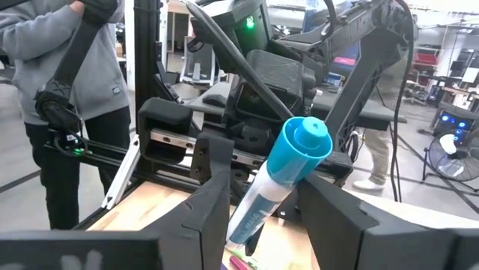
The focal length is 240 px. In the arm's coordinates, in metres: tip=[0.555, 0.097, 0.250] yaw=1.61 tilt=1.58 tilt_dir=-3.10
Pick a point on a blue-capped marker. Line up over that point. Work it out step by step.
Blue-capped marker: pixel (301, 149)
Going straight down, the gripper lands at: (259, 194)
Error right in the picture ≈ 0.006 m
Error up in the picture ≈ -0.021 m, after correcting for the viewing angle (in raw pixels, the point is above the landing spot)
Picture right, in the arm's axes = (cos(yaw), sin(yaw)) = (cos(1.61), sin(1.61)) = (-0.039, 0.999)
Picture up, in the arm's axes = (-sin(yaw), cos(yaw)) = (-0.999, -0.039)
Move = error right × picture right + error up × picture up = 0.006 × (-0.039, 0.999) + (-0.021) × (-0.999, -0.039) = (0.021, 0.007) m
Goal = tip + move = (0.555, 0.097) + (0.021, 0.007) = (0.576, 0.104) m
Length of the move = √(0.021² + 0.007²) = 0.022 m
Already lined up (within 0.02 m)? 0.022 ≥ 0.02, so no
